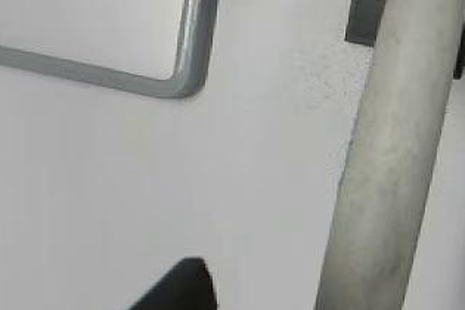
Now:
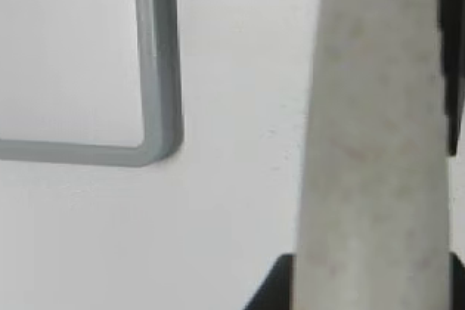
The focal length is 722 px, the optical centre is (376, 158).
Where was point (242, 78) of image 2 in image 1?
[269, 37]
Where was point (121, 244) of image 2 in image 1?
[130, 168]
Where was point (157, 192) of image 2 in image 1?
[173, 126]
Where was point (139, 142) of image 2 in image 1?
[167, 76]
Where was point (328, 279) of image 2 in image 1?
moved
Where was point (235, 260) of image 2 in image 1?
[231, 198]
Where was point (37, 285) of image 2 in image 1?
[44, 196]
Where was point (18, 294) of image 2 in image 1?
[24, 201]
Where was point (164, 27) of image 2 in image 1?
out of view
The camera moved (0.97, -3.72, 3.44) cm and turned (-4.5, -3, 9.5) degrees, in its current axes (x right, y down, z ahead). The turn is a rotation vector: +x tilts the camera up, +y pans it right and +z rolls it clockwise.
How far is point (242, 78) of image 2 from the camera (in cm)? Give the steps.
Same point in image 1: (269, 37)
Lens distortion: small
With the camera's turn undone = (269, 37) rotated by (4.5, 3, -9.5) degrees = (283, -4)
Parallax in y = -4 - 78 = -82 px
Pixels from centre = -4 - 158 = -162 px
Depth = (focal length * move down - pixels from centre * move ahead) / parallax = (722 * (-3.72) - (-162) * 3.44) / (-82) = (-2685.84 - (-557.28)) / (-82) = -2128.56 / (-82) = 26.0 cm
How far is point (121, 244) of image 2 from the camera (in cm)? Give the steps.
Same point in image 1: (130, 168)
Lens distortion: small
With the camera's turn undone = (130, 168) rotated by (4.5, 3, -9.5) degrees = (172, 149)
Parallax in y = 149 - 244 = -95 px
Pixels from centre = 149 - 158 = -9 px
Depth = (focal length * move down - pixels from centre * move ahead) / parallax = (722 * (-3.72) - (-9) * 3.44) / (-95) = (-2685.84 - (-30.96)) / (-95) = -2654.88 / (-95) = 27.9 cm
